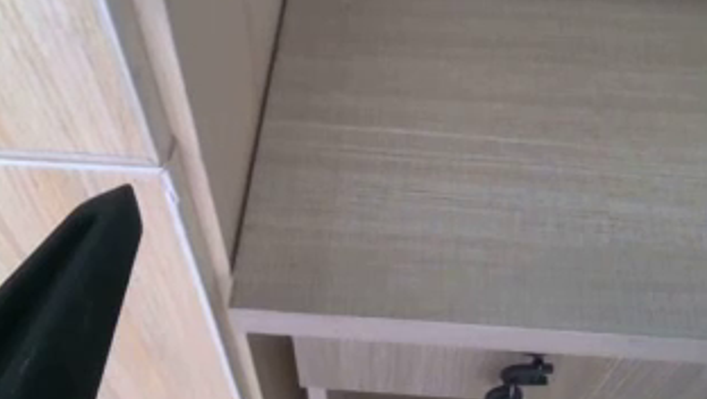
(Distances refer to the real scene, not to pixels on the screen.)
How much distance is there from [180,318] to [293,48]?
0.201m

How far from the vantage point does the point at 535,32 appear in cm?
52.6

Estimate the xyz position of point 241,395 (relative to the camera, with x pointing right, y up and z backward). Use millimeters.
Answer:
(-79, -140, -520)

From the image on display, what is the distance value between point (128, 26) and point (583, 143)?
306 millimetres

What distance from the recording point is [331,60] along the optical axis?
50.4 cm

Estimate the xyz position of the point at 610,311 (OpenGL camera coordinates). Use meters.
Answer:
(0.139, -0.061, -0.397)

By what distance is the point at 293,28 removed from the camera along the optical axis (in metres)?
0.521

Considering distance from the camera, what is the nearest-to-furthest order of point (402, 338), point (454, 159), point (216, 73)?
point (216, 73)
point (402, 338)
point (454, 159)

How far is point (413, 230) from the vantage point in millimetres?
425

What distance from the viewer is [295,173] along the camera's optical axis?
448 millimetres

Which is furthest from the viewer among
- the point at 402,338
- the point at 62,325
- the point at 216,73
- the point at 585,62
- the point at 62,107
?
the point at 585,62

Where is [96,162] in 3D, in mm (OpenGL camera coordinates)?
(-106, 15, -306)

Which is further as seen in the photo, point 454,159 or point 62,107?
point 454,159

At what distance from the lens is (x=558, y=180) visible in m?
0.449

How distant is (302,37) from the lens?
51.7cm

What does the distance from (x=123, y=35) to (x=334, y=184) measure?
0.673ft

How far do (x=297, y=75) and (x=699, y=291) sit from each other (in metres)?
0.278

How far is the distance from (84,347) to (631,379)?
0.435 metres

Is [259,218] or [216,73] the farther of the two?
[259,218]

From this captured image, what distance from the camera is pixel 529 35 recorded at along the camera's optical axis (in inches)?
20.69

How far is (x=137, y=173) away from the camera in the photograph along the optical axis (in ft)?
1.017

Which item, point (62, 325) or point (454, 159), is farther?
point (454, 159)

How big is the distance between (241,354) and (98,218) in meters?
0.362
